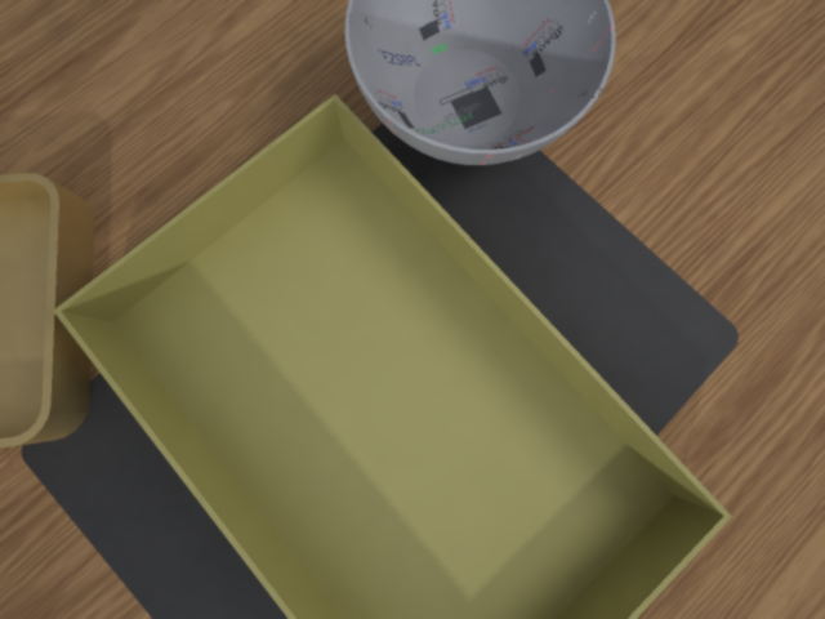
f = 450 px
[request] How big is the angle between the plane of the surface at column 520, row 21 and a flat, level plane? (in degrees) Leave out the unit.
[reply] 49
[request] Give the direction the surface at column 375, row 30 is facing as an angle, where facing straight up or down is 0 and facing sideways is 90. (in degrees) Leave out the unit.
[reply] 60
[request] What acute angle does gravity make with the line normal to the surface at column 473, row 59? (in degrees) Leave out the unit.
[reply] 0
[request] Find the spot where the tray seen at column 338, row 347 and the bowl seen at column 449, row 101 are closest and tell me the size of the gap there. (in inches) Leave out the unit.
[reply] 0.4
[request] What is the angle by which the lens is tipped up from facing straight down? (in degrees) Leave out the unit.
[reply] 10
